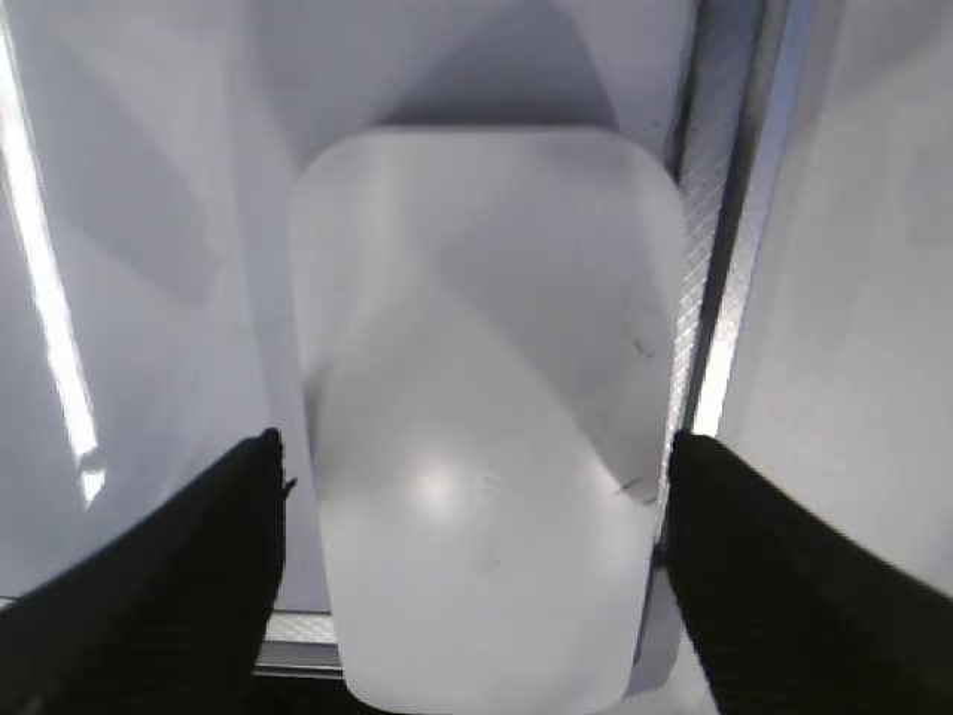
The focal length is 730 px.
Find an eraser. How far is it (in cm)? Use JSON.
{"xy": [484, 374], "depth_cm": 12.1}
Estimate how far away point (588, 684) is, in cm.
15.8
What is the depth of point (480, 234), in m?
0.114
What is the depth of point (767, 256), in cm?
15.5
